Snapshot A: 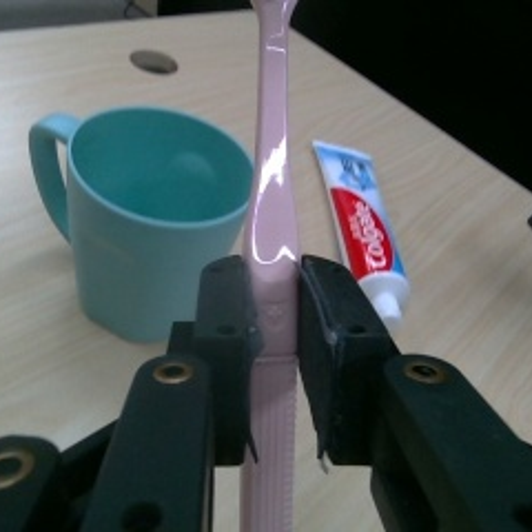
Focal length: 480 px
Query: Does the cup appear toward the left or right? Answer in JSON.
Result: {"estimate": "left"}
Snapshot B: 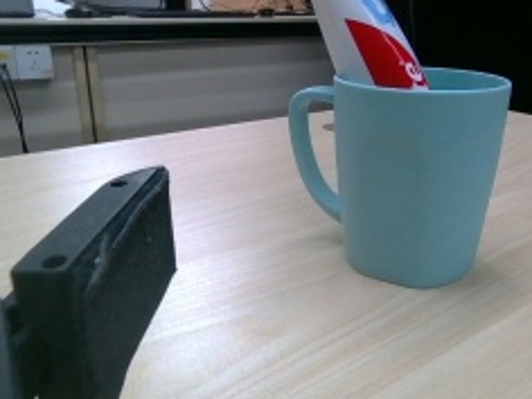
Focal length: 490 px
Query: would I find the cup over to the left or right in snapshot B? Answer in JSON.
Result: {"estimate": "right"}
